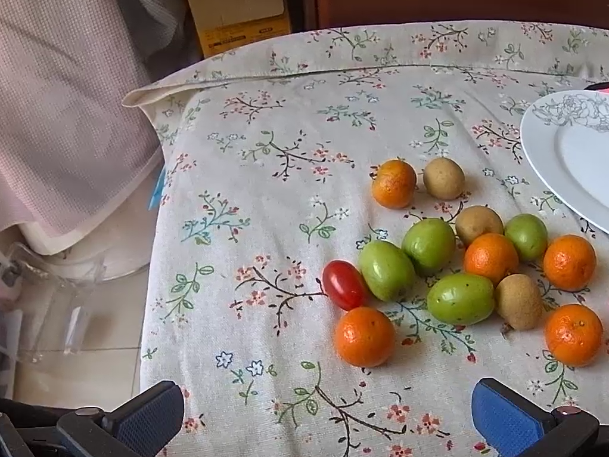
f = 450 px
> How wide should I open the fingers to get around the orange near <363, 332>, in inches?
1.2 in
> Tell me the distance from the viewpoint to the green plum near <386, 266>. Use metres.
0.231 m
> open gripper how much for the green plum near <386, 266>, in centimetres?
2.5 cm
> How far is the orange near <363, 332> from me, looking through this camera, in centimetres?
20.8 cm
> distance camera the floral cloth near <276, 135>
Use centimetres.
33.9 cm
